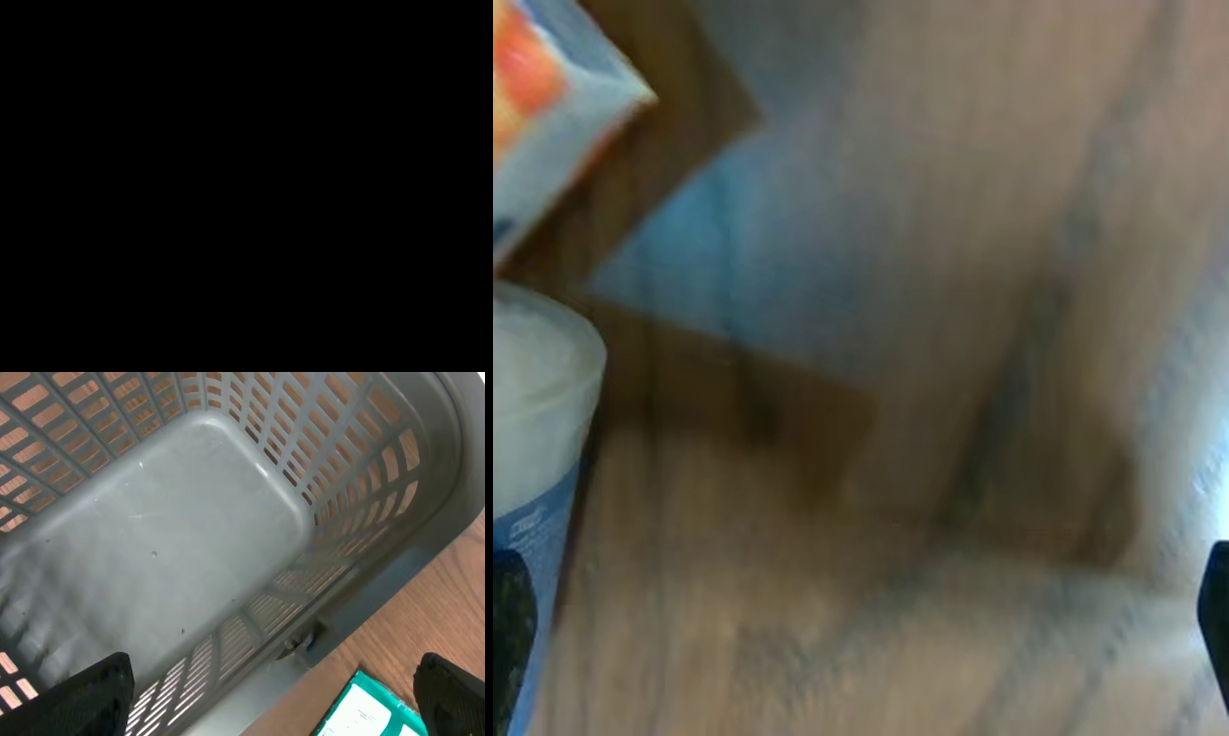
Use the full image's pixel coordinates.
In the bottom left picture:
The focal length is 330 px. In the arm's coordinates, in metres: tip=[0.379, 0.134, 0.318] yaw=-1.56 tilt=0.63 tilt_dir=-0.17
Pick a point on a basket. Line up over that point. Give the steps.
Basket: pixel (432, 492)
Spot straight below the gripper: (238, 623)
Gap right in the image ≈ 0.111 m
Gap up in the image ≈ 0.090 m
Image right, in the arm's axes = (cos(yaw), sin(yaw)) = (cos(-1.56), sin(-1.56)) = (0.011, -1.000)
Image up, in the arm's axes = (-sin(yaw), cos(yaw)) = (1.000, 0.011)
Move = gap right × image right + gap up × image up = 0.111 × (0.011, -1.000) + 0.090 × (1.000, 0.011) = (0.091, -0.110) m
Target = tip + move = (0.379, 0.134) + (0.091, -0.110) = (0.470, 0.024) m
Length of the move = √(0.091² + (-0.110)²) = 0.143 m
Already lined up (within 0.02 m)? 0.143 ≥ 0.02, so no
